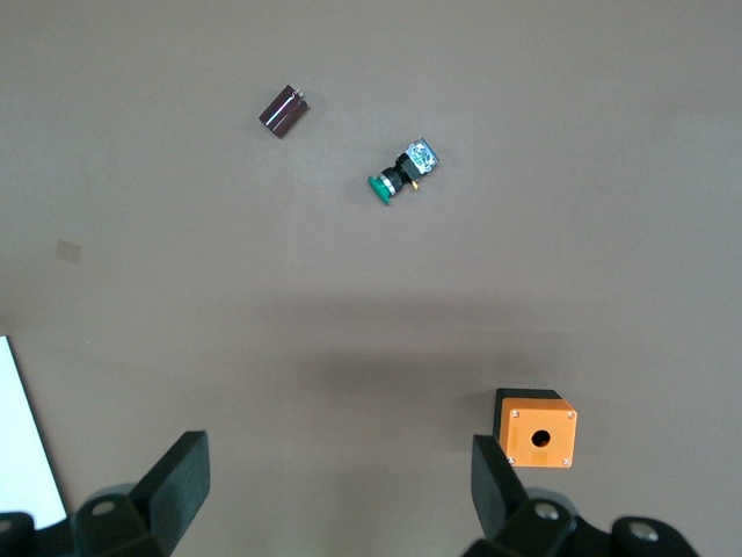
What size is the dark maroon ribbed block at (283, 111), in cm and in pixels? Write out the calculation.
True span ≈ 5.2 cm
Endpoints: (269, 128), (300, 93)
Apparent span = √((300 − 269)² + (128 − 93)²) = 47 px
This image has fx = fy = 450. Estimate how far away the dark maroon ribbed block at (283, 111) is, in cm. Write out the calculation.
Distance = focal length × true span / apparent span = 450 × 5.2 / 47 = 49.8 cm
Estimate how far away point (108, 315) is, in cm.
56.3
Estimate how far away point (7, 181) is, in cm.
54.0
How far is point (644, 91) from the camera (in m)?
0.52
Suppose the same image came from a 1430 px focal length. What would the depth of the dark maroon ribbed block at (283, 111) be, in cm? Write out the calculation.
Distance = focal length × true span / apparent span = 1430 × 5.2 / 47 = 158.2 cm
